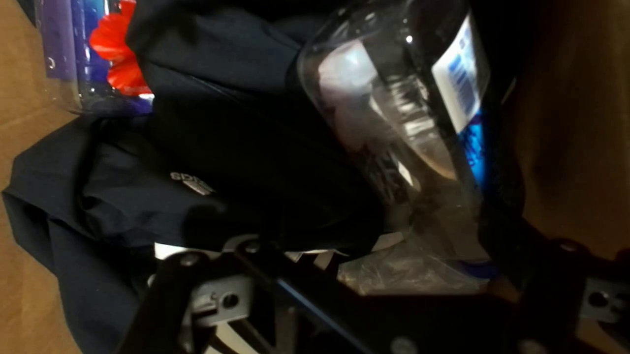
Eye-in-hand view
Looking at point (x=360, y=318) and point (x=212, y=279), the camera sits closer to point (x=360, y=318).
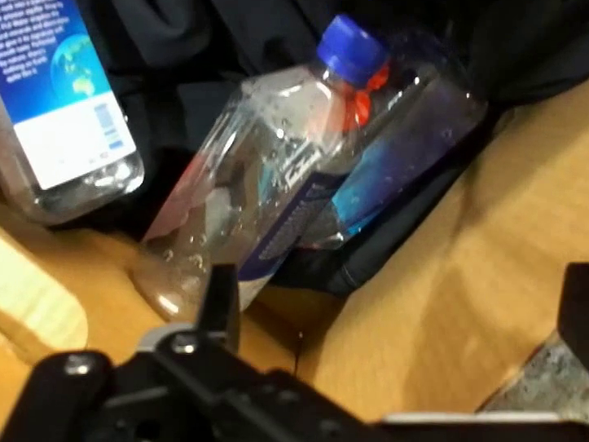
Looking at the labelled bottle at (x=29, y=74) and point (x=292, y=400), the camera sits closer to point (x=292, y=400).
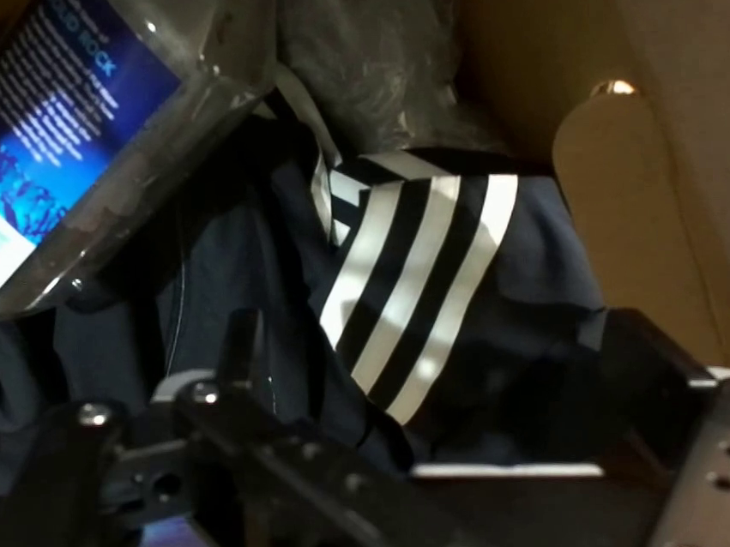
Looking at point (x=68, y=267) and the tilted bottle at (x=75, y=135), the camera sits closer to the tilted bottle at (x=75, y=135).
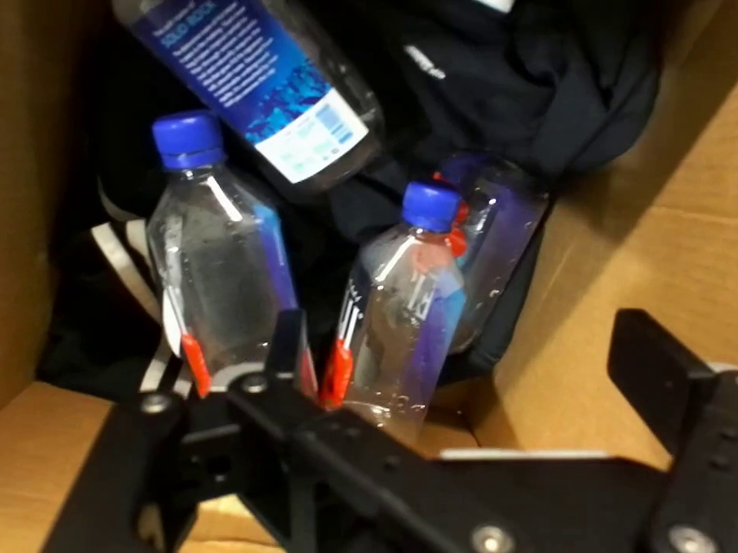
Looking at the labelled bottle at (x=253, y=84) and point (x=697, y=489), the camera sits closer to point (x=697, y=489).
